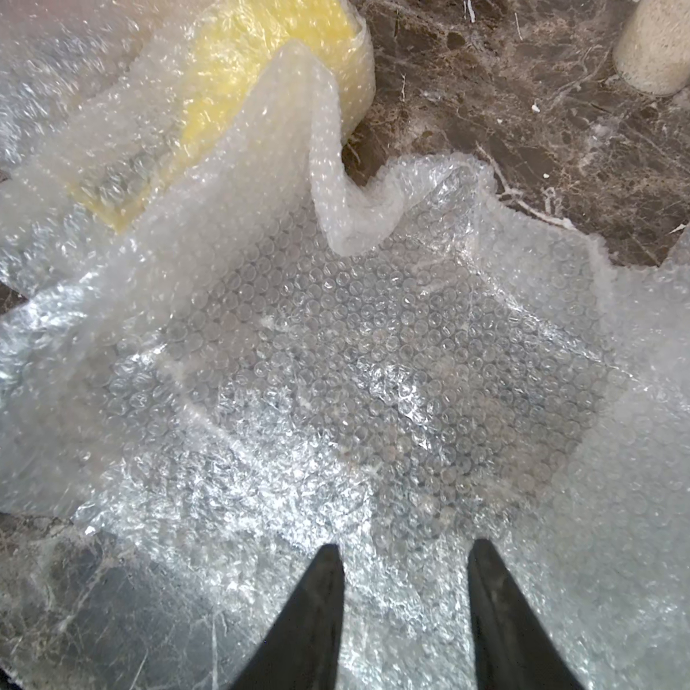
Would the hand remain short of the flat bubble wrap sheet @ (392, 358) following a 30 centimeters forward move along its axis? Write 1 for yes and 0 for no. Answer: 0
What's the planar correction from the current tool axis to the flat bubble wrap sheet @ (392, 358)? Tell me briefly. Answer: Shift 0.9 centimeters left and 3.1 centimeters down.
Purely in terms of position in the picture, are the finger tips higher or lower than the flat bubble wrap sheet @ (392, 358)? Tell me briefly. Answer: The finger tips are lower in the picture.
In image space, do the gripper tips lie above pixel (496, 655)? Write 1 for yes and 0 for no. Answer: 1.
